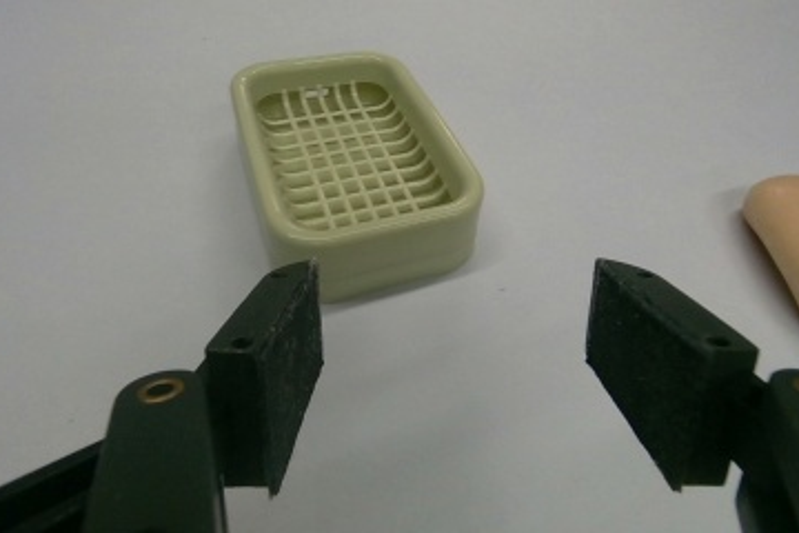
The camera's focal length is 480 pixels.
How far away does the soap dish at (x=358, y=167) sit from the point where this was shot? Looks like 21.3 centimeters.
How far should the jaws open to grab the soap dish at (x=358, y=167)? Around 8.3 centimeters, I'd say.
